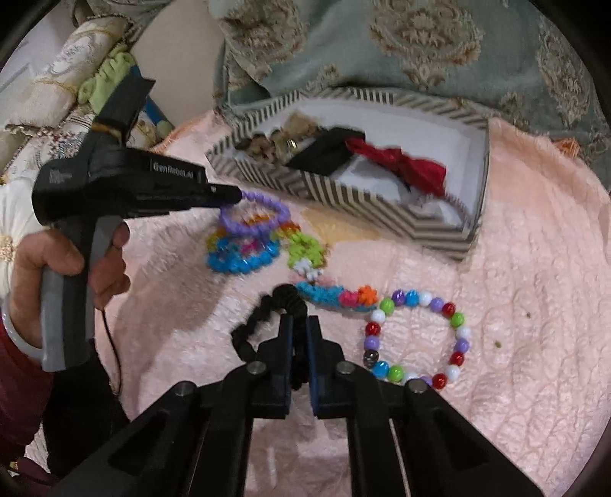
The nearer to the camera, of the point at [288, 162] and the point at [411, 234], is the point at [411, 234].
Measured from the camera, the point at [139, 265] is 23 centimeters away.
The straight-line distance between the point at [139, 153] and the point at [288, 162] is 16 centimeters.
